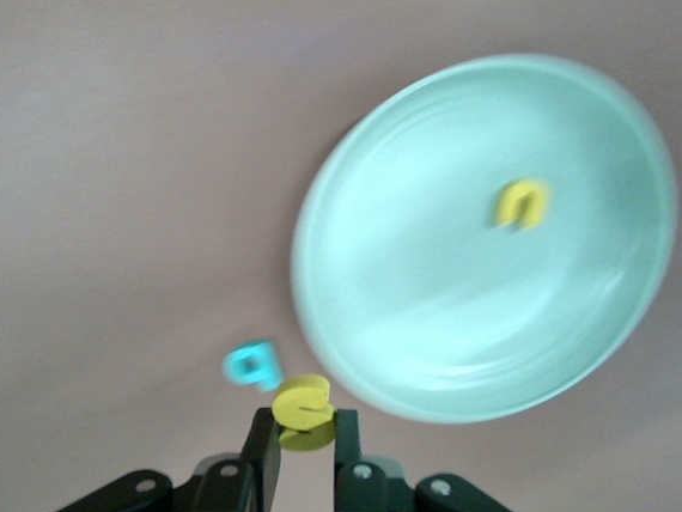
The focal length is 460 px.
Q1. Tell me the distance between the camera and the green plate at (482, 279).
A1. 10.5 in.

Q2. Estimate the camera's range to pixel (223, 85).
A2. 8.8 in.

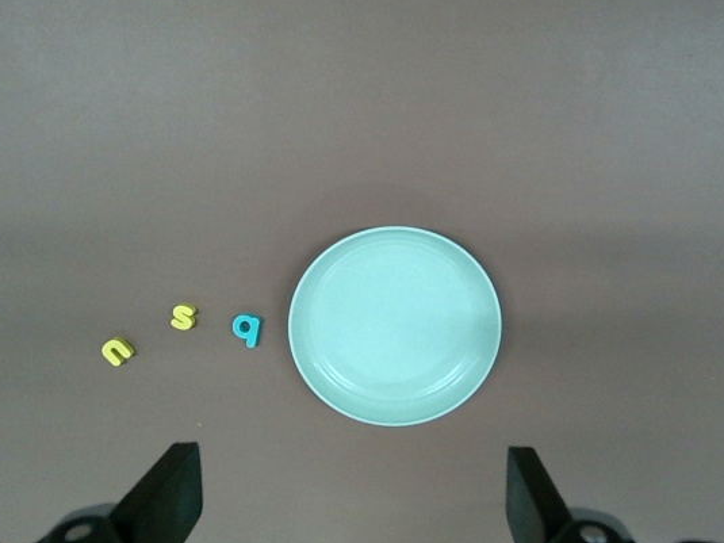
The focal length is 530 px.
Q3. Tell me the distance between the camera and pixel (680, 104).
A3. 17.6 in.

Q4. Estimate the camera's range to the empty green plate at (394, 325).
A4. 20.1 in.

